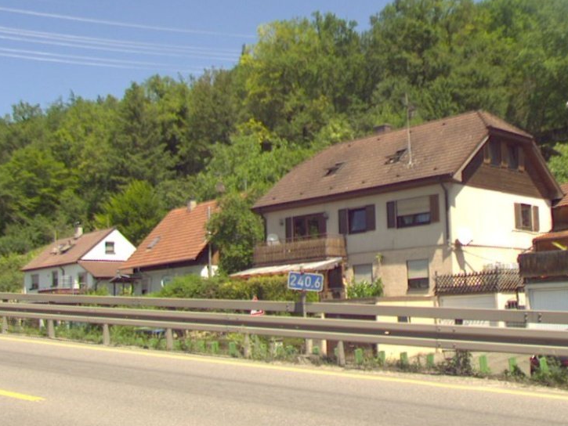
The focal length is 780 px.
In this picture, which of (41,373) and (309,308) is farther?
(309,308)

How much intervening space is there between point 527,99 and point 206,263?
39771 millimetres

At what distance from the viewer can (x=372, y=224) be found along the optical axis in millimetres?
36640

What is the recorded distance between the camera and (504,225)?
36.5 metres

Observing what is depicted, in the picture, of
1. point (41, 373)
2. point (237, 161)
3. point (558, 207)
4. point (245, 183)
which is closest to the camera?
point (41, 373)

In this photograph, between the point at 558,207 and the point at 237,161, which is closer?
the point at 558,207

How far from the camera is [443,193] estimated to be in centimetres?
3393

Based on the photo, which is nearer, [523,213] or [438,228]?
[438,228]

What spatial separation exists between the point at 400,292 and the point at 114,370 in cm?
2508

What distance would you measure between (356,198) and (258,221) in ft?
36.8

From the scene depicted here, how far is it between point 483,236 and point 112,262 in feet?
126

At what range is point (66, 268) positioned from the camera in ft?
209

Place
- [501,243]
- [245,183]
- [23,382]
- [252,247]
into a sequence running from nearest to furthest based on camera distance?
[23,382] < [501,243] < [252,247] < [245,183]

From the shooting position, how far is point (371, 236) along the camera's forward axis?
3669cm

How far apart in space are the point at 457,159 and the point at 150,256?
26395 millimetres

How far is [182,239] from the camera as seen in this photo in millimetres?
52478

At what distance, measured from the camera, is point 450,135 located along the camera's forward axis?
3720cm

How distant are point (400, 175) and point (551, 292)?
9623 mm

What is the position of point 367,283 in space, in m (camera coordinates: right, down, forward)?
(3.99, 3.23, 36.73)

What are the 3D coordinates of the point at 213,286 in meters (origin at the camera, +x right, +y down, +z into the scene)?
(-3.81, 3.94, 42.76)

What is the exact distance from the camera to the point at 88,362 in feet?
41.4

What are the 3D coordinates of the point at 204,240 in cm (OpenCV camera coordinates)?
(-454, 159, 4551)

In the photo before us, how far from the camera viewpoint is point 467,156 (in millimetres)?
34206
